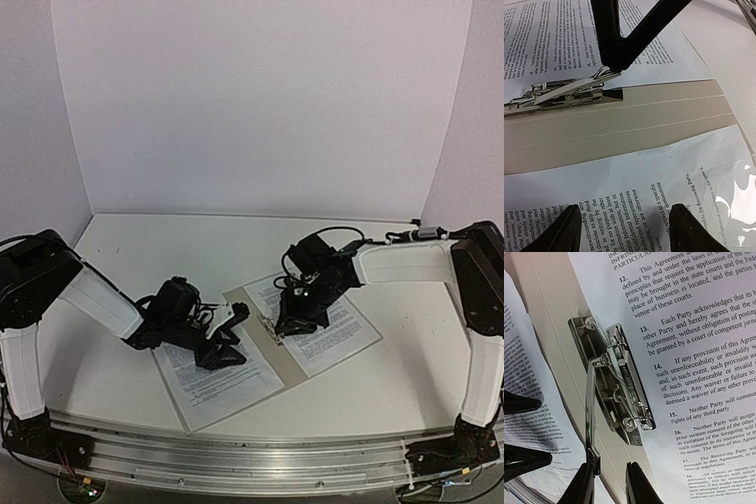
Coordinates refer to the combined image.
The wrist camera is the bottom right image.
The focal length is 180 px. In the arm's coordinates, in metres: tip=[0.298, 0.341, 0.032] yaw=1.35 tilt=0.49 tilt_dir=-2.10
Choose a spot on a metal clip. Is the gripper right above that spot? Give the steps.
Metal clip: pixel (618, 375)
Going straight down, the gripper lands at: (632, 433)
Gap right in the image ≈ -0.011 m
Gap up in the image ≈ 0.043 m
Image right, in the arm's axes = (cos(yaw), sin(yaw)) = (cos(1.35), sin(1.35)) = (0.219, 0.976)
Image up, in the arm's axes = (-sin(yaw), cos(yaw)) = (-0.976, 0.219)
Move = gap right × image right + gap up × image up = -0.011 × (0.219, 0.976) + 0.043 × (-0.976, 0.219) = (-0.044, -0.001) m
Goal = tip + move = (0.298, 0.341) + (-0.044, -0.001) = (0.254, 0.340) m
Length of the move = √((-0.044)² + (-0.001)²) = 0.044 m
Lined up (within 0.02 m)? 0.044 ≥ 0.02, so no
